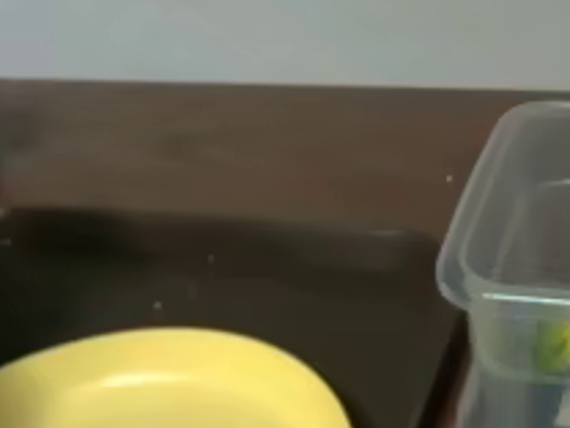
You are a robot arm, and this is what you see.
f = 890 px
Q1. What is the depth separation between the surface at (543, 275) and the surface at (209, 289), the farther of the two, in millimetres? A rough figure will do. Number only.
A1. 117

